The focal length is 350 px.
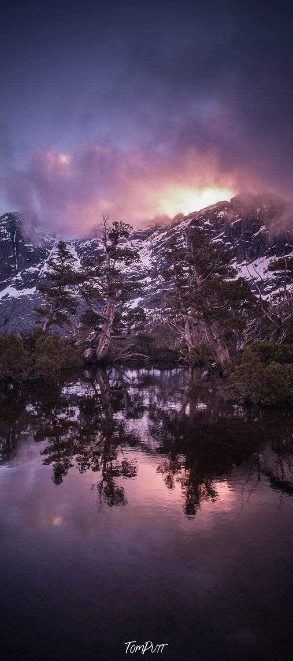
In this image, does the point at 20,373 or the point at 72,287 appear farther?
the point at 72,287

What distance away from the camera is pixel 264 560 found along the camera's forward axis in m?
5.31

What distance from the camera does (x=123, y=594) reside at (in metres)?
4.62

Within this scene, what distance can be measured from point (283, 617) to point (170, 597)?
137 centimetres

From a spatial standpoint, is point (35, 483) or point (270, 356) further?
point (270, 356)

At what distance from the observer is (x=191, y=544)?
18.7 feet

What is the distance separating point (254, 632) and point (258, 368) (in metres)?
13.9

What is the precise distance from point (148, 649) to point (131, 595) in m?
0.78

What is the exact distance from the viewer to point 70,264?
45312 millimetres

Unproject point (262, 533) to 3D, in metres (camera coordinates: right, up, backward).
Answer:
(2.00, -3.49, -6.05)

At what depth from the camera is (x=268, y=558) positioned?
17.6ft

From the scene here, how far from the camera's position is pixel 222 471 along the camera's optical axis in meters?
8.86

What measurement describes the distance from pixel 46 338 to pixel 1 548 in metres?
25.9

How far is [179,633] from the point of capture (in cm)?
400

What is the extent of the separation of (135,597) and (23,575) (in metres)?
1.67

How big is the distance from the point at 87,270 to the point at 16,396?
2184cm

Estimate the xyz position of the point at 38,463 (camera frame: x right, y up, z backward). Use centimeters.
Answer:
(-294, -360, -953)

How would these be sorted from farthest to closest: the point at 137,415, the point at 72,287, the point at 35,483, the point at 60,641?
the point at 72,287 → the point at 137,415 → the point at 35,483 → the point at 60,641

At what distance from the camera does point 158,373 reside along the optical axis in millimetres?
37719

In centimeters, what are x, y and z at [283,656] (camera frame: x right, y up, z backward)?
(145, -345, -372)

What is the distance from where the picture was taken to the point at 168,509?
6938 millimetres

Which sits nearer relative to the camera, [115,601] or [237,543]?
[115,601]

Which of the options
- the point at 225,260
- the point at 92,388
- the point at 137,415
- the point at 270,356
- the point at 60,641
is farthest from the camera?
the point at 225,260
